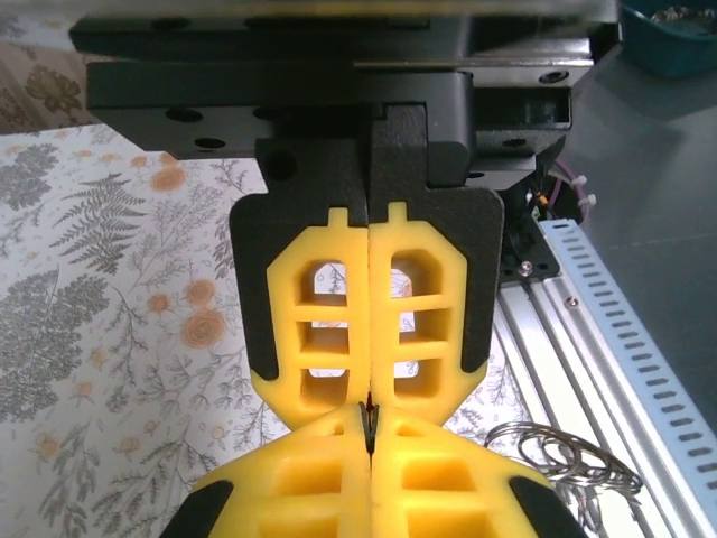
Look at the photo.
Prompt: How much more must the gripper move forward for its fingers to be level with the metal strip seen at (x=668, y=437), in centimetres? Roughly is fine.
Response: Around 17 centimeters

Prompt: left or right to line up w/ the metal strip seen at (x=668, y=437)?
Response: Right

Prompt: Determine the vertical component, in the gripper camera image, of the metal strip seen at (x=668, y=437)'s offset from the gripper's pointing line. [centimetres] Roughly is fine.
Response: Down 18 centimeters

